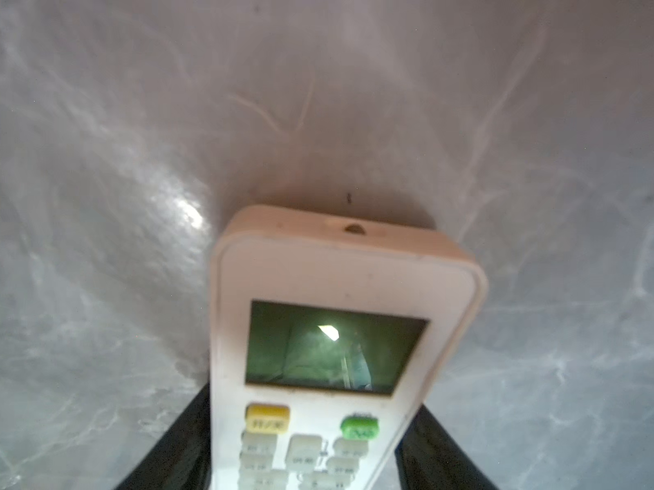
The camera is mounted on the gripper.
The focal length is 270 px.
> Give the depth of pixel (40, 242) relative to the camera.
0.062 meters
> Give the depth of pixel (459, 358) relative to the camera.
0.093 meters
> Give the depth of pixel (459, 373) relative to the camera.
0.096 meters
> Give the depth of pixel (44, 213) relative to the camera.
0.059 meters
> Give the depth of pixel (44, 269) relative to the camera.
0.066 meters
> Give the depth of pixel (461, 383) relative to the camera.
0.099 meters
